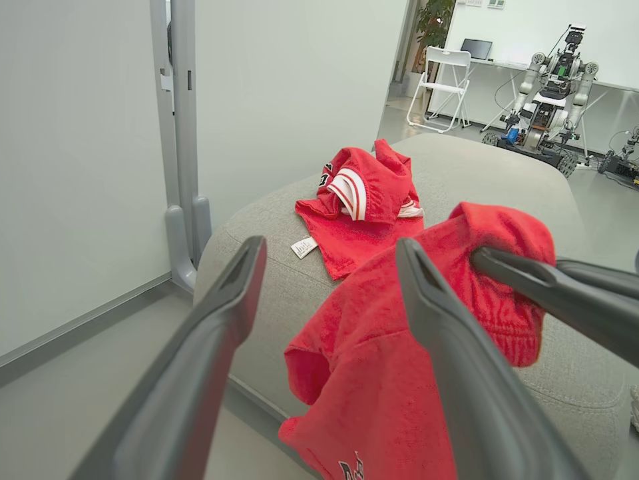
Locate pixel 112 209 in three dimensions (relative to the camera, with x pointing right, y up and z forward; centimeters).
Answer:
(-36.3, 5.4, 56.5)

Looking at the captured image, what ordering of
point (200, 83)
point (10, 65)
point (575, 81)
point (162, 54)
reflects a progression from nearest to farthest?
point (10, 65) < point (162, 54) < point (200, 83) < point (575, 81)

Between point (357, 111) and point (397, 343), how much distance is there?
3.852ft

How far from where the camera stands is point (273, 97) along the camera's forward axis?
79.6cm

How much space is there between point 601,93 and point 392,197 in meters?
3.693

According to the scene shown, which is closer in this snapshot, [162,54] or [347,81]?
[162,54]

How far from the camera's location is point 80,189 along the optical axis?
0.508m

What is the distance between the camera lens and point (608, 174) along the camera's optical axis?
2566mm

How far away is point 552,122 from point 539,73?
0.378m

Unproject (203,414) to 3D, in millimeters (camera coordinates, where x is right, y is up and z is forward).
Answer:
(-22, -34, 64)

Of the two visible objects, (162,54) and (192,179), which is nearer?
(162,54)

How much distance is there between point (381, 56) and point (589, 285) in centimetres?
127.9

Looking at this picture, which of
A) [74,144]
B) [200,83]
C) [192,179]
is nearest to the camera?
[74,144]

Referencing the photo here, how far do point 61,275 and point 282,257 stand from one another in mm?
404

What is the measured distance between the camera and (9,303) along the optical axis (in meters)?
0.482

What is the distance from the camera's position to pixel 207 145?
689 mm

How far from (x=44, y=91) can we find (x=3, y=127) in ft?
0.229

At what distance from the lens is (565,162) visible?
2.276 metres

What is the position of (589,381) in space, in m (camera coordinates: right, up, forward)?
(0.255, -0.134, 0.299)

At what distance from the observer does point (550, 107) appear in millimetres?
2133

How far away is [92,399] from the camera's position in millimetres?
540

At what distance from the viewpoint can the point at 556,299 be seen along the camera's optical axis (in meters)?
0.119

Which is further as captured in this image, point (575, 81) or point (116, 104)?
point (575, 81)
